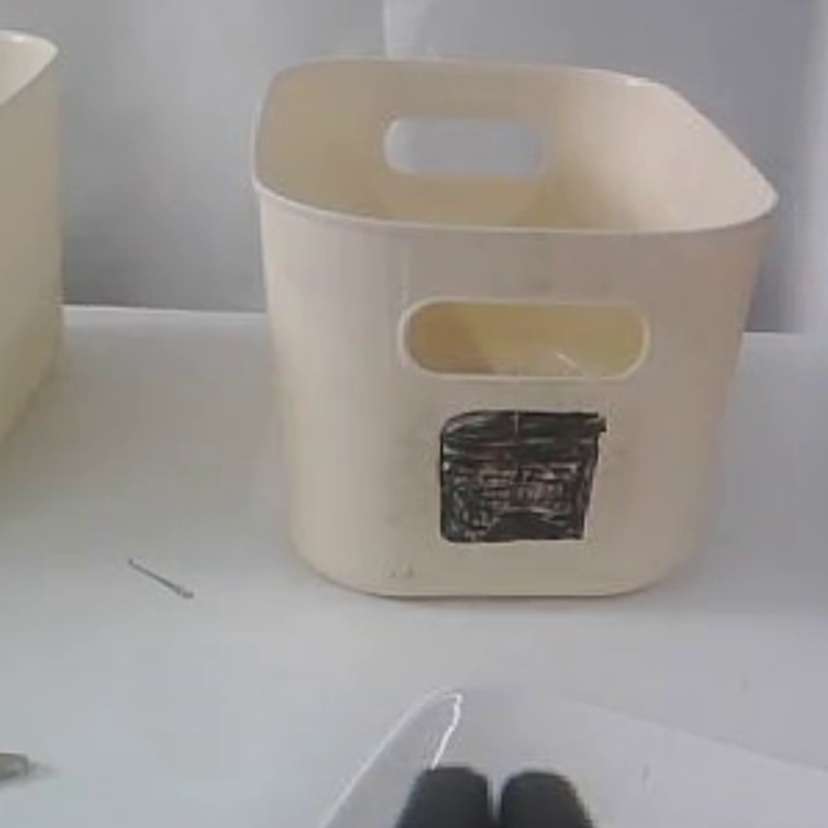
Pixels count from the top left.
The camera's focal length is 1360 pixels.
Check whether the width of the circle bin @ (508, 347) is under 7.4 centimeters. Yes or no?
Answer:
no
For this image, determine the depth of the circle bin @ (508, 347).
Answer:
Somewhere near 63.0 centimeters.
